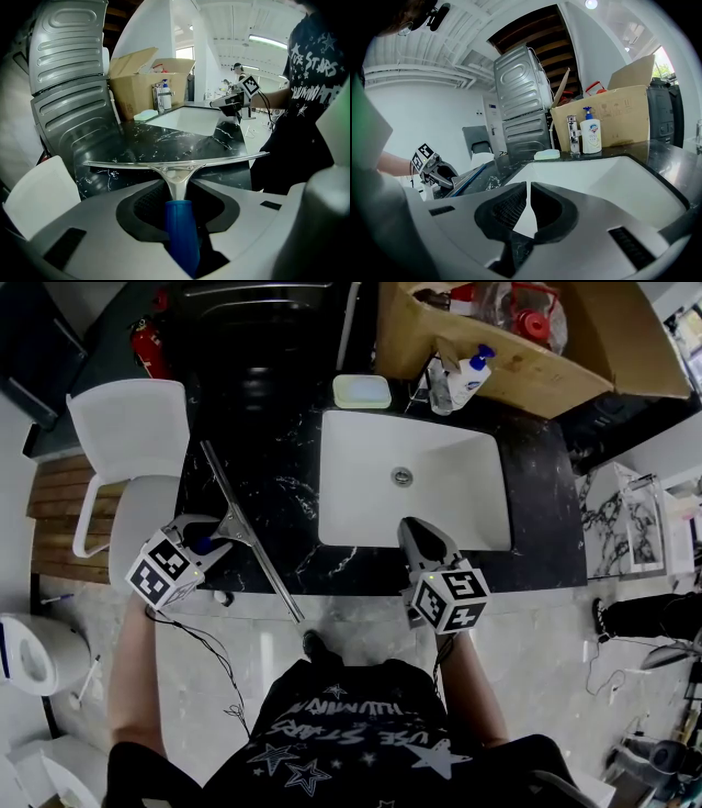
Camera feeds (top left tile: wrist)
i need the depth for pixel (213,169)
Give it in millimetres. ~136 millimetres
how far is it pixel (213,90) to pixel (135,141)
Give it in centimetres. ~224.8 centimetres
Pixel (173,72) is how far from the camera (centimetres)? ~80.5 centimetres
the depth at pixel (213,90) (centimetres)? ~178.9 centimetres
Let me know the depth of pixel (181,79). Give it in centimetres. ~69.5 centimetres
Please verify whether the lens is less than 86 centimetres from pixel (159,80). yes
